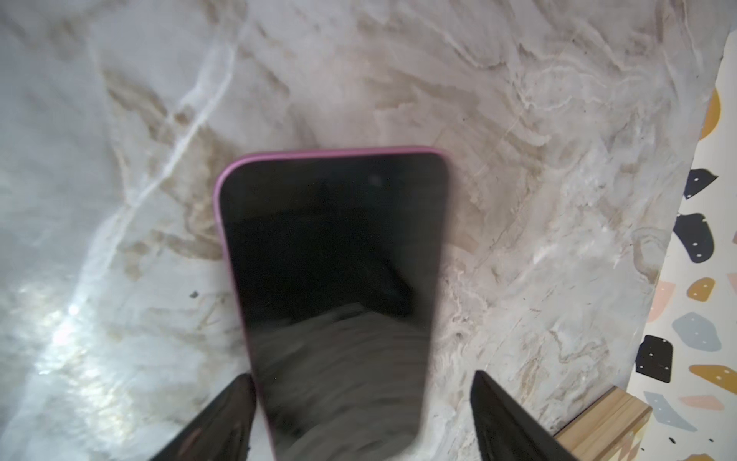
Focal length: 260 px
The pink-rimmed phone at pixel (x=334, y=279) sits 10.0 cm from the camera.
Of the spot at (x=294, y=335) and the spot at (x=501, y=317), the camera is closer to the spot at (x=294, y=335).
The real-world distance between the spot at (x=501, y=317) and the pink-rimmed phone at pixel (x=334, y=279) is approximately 12.1 cm.
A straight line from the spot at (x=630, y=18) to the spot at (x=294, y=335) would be 23.3 cm long.
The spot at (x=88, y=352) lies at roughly 8.0 cm from the camera.
